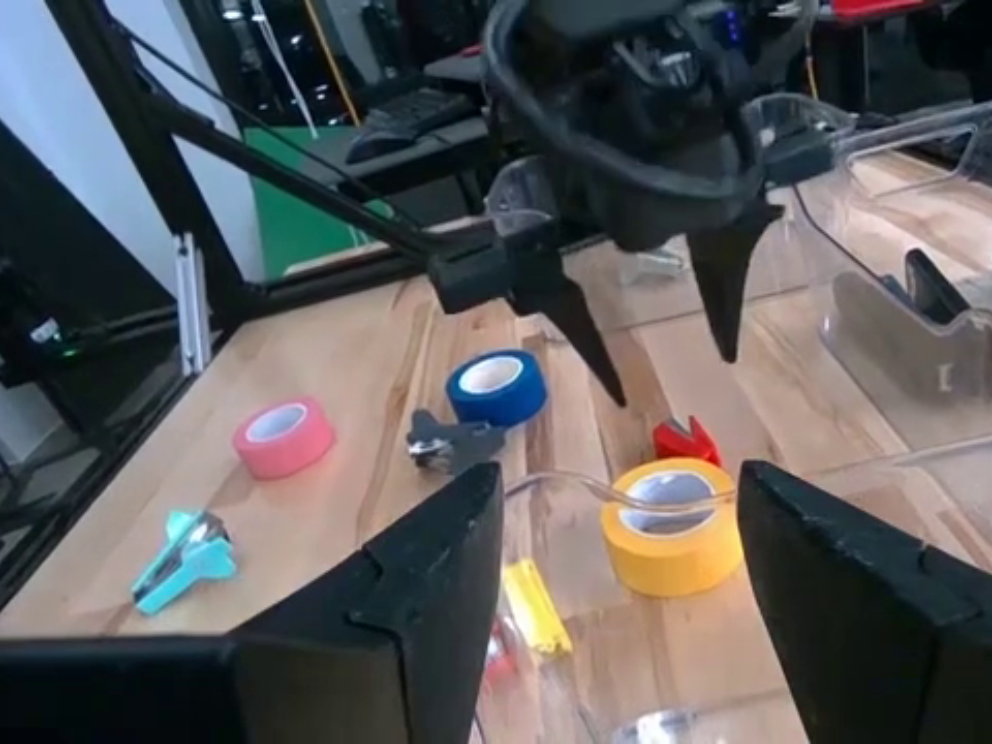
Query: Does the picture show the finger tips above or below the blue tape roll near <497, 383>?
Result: The finger tips appear below the blue tape roll near <497, 383> in the picture.
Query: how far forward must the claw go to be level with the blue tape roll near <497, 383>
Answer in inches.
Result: It's 12.3 in.
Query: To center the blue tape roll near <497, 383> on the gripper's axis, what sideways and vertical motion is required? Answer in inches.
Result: Shift 2.2 in left and 4.1 in down.
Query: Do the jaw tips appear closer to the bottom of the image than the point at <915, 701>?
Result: Nope.
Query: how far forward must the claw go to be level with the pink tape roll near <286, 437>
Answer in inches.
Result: It's 11.5 in.
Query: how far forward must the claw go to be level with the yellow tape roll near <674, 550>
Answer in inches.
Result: It's 5.1 in.
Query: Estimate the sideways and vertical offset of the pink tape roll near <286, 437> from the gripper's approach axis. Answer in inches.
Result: It's 7.6 in left and 5.2 in down.
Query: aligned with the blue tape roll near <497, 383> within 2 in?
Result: Nope.
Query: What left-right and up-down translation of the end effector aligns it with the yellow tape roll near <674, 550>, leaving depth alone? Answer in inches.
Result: Shift 1.3 in right and 4.1 in down.
